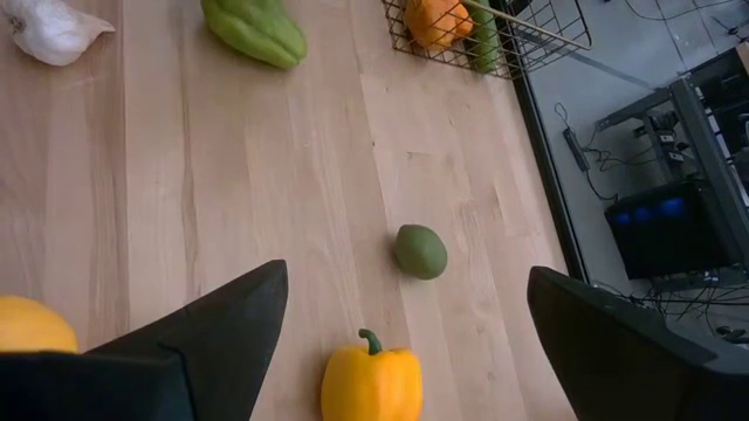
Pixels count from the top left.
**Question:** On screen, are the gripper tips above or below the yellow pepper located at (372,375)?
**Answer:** In the photo, the gripper tips are above the yellow pepper located at (372,375).

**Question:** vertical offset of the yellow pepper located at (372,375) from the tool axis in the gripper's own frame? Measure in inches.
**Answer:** It's 6.1 inches down.

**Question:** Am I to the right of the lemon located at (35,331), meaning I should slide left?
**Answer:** Yes

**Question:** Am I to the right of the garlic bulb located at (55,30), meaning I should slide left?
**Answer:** Yes

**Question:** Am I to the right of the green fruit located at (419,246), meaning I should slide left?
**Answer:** No

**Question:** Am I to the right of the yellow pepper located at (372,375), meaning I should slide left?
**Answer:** Yes

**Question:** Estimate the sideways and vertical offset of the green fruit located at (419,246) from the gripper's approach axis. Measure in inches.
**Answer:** Move the gripper 1.2 inches right and 4.2 inches down.

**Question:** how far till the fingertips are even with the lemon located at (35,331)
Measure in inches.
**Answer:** 2.9 inches or so.

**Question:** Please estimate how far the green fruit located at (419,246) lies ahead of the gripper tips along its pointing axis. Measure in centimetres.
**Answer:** Estimated 24.1 centimetres.

